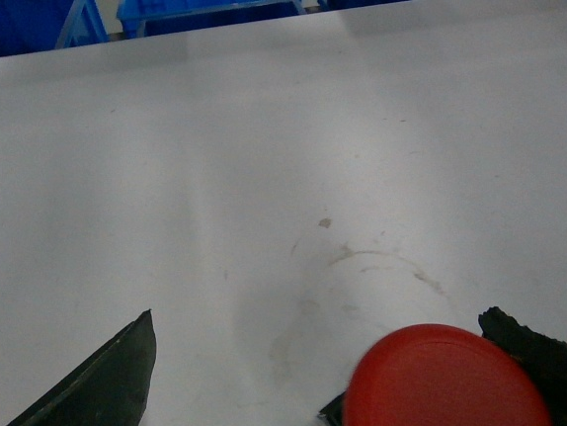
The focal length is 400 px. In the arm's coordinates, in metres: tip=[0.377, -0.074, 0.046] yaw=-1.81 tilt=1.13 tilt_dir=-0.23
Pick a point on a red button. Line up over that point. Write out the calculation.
Red button: at (447, 399)
Where the gripper would land: (310, 389)
Offset right in the picture ~ 0.022 m
Offset up in the picture ~ -0.020 m
Picture right, in the arm's axes = (cos(yaw), sin(yaw)) = (cos(-1.81), sin(-1.81)) = (-0.237, -0.972)
Picture up, in the arm's axes = (-sin(yaw), cos(yaw)) = (0.972, -0.237)
Move = offset right * picture right + offset up * picture up = 0.022 * (-0.237, -0.972) + (-0.020) * (0.972, -0.237) = (-0.025, -0.017) m
Target = tip + move = (0.377, -0.074) + (-0.025, -0.017) = (0.352, -0.091) m
Distance to move = sqrt((-0.025)**2 + (-0.017)**2) = 0.030 m
Already lined up (within 0.02 m)? 0.030 >= 0.02, so no
